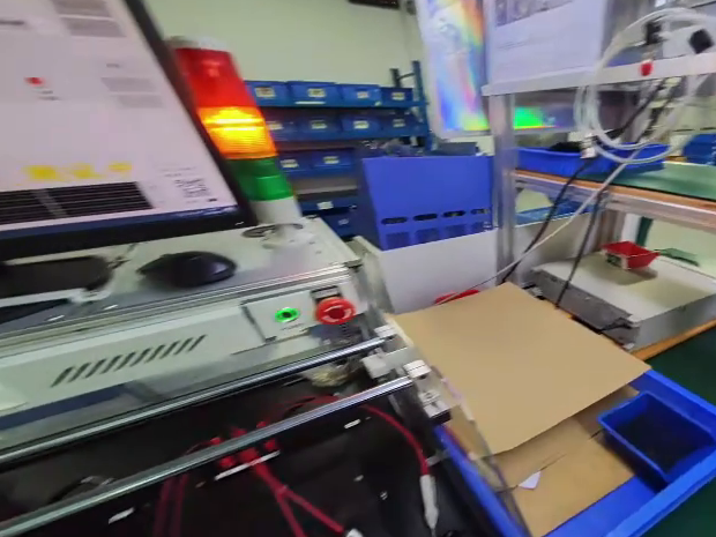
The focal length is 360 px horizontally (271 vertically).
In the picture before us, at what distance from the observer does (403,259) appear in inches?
37.44

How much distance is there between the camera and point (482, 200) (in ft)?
3.064

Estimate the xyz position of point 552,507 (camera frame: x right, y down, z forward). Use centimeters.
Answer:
(24.3, 42.3, 41.1)

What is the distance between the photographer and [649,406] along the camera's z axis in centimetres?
46.7

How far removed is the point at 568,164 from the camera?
662mm

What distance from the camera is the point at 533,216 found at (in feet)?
3.582

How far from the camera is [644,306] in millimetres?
661

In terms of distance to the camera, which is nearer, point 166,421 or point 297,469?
point 297,469

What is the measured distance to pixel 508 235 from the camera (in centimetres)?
91.6

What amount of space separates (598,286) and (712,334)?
0.384 m

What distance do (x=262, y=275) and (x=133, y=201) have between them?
151 mm

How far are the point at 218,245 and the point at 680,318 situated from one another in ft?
3.043

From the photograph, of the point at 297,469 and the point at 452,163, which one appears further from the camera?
the point at 452,163

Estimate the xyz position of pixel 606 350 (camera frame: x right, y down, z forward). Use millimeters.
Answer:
(449, 206, 565)

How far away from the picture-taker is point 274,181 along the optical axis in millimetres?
525

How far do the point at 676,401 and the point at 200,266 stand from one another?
27.00 inches

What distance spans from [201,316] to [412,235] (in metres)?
0.606

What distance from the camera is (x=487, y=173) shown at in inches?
34.75

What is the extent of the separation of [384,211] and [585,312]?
23.83 inches

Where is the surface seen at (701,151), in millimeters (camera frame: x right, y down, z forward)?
(5203, -2553, 4287)
